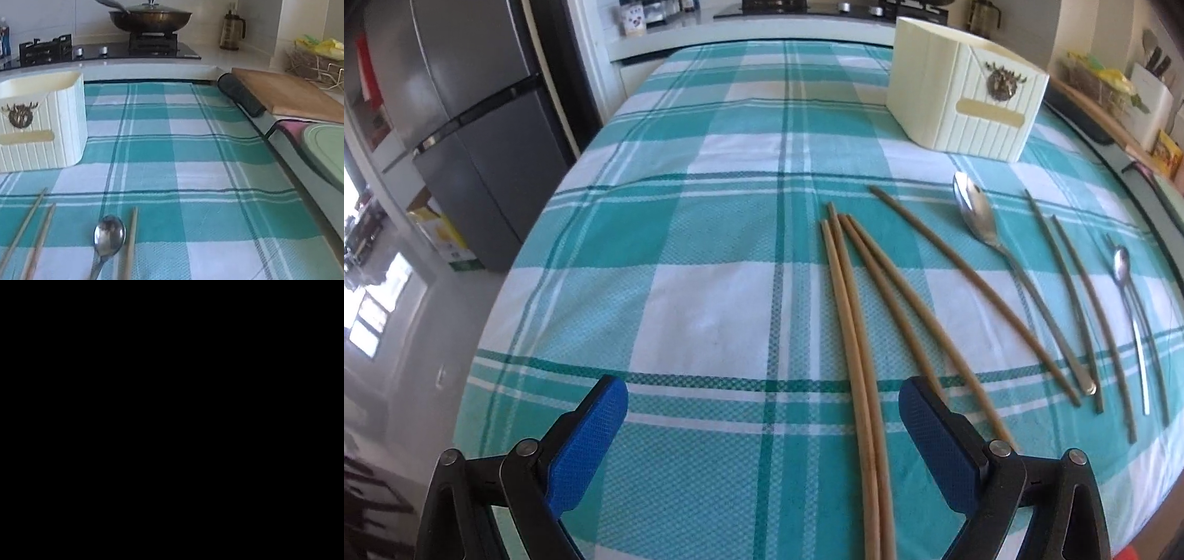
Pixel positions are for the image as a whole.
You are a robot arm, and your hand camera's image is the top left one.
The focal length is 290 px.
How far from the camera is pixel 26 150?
15.81 inches

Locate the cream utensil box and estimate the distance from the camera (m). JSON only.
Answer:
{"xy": [33, 124], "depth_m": 0.385}

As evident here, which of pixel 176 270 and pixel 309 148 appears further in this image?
pixel 309 148

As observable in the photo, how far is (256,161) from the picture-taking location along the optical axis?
0.463 m

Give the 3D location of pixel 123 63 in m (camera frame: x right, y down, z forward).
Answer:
(-0.150, -0.240, 0.854)

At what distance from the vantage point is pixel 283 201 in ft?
1.210

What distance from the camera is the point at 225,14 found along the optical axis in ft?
4.409

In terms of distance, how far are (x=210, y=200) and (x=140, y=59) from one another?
26.12 inches

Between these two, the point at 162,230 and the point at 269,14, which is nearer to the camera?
the point at 162,230

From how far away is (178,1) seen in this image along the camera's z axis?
1.297m

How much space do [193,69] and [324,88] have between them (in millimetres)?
398

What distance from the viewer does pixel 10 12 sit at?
1.186 m

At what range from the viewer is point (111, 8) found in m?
1.277

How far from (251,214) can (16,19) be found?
1446mm

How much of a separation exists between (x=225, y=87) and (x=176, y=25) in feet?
1.466

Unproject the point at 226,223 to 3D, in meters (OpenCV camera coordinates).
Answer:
(0.065, 0.099, 0.327)

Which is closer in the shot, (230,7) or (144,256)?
(144,256)

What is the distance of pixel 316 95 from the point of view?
615 mm
